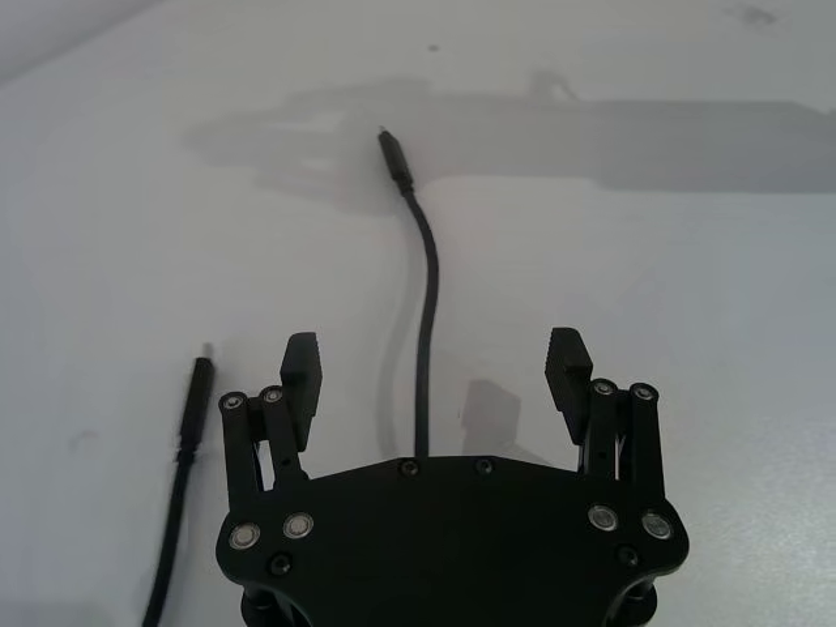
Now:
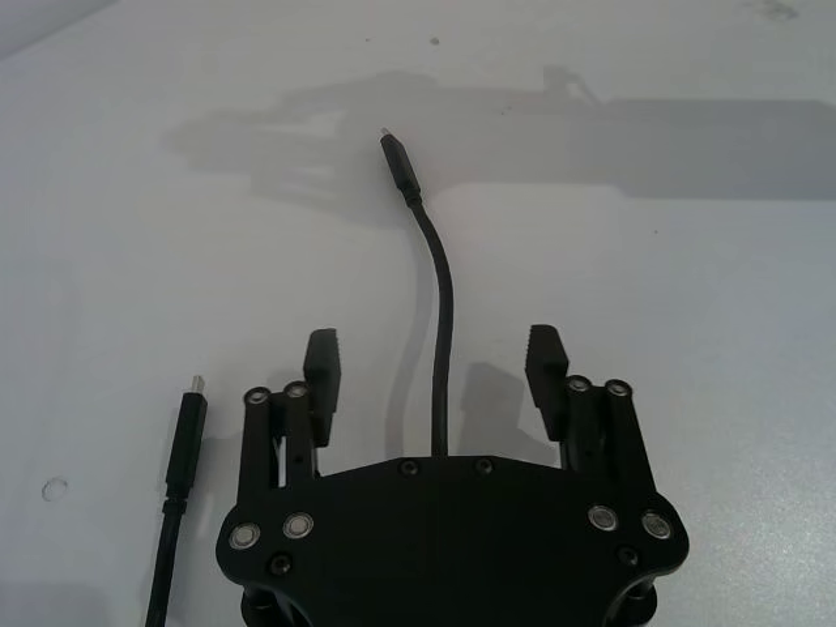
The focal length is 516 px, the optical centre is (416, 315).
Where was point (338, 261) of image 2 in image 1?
[337, 245]
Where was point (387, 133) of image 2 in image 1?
[384, 131]
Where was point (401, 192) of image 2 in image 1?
[395, 182]
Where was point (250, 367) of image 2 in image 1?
[257, 340]
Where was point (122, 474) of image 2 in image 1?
[139, 430]
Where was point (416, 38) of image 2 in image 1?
[415, 44]
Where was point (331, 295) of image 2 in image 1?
[329, 276]
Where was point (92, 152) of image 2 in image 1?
[118, 148]
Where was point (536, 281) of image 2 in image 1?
[516, 263]
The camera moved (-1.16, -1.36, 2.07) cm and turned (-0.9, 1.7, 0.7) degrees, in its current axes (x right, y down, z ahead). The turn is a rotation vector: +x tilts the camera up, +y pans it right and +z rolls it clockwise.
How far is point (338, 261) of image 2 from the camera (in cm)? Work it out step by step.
Same point in image 1: (337, 245)
Lens distortion: small
With the camera's turn undone = (337, 245) rotated by (0.9, -1.7, -0.7) degrees = (320, 237)
Disparity in y = 237 - 261 = -24 px
Pixels from centre = 237 - 315 = -78 px
Depth = (focal length * move down - pixels from centre * move ahead) / disparity = (516 * (-1.36) - (-78) * 2.07) / (-24) = (-701.76 - (-161.46)) / (-24) = -540.3 / (-24) = 22.5 cm
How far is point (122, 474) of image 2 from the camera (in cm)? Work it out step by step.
Same point in image 1: (139, 430)
Lens distortion: small
With the camera's turn undone = (139, 430) rotated by (0.9, -1.7, -0.7) degrees = (121, 427)
Disparity in y = 427 - 474 = -47 px
Pixels from centre = 427 - 315 = 112 px
Depth = (focal length * move down - pixels from centre * move ahead) / disparity = (516 * (-1.36) - 112 * 2.07) / (-47) = (-701.76 - 231.84) / (-47) = -933.6 / (-47) = 19.9 cm
